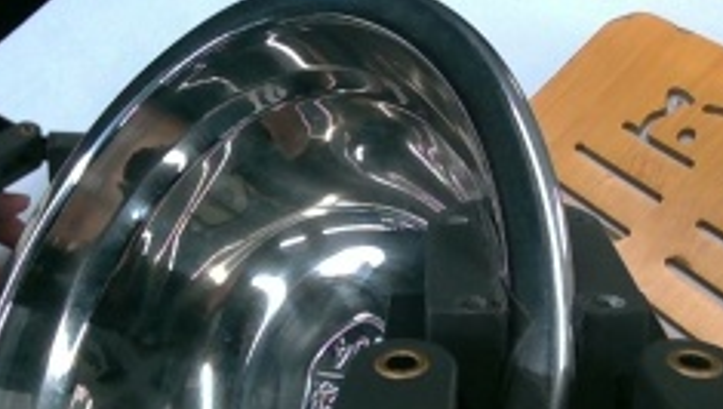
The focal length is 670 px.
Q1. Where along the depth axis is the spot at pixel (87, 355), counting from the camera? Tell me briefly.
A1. 18.0 centimeters from the camera.

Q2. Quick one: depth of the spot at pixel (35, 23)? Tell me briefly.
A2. The camera is 45.2 centimeters from the spot at pixel (35, 23).

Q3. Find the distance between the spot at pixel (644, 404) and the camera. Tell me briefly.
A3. Close to 6.6 centimeters.

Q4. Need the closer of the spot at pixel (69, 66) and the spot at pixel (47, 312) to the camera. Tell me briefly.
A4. That's the spot at pixel (47, 312).

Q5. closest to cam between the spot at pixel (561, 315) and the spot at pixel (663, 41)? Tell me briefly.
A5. Going with the spot at pixel (561, 315).

